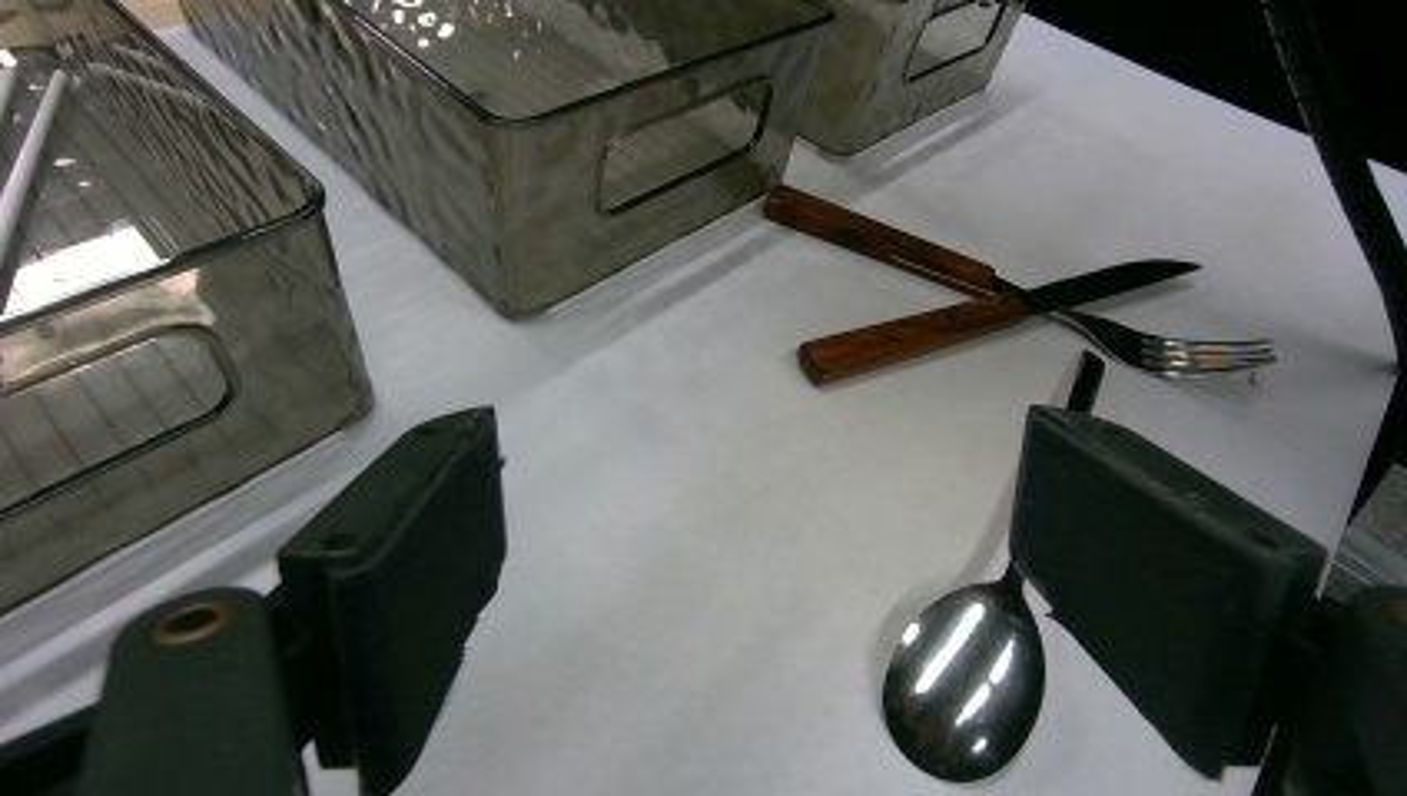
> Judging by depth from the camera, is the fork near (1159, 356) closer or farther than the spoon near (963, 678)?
farther
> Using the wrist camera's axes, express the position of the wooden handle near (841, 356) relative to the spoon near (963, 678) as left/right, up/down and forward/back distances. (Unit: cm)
left 2.1, up 8.8, forward 6.1
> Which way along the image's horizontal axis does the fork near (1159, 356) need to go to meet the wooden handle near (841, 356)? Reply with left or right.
left
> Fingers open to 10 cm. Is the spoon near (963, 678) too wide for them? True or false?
False
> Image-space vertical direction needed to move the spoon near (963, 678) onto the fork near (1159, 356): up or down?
up
